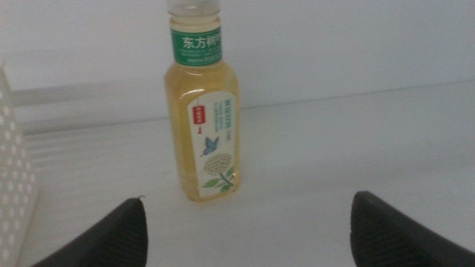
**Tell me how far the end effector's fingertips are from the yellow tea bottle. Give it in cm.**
about 17.4 cm

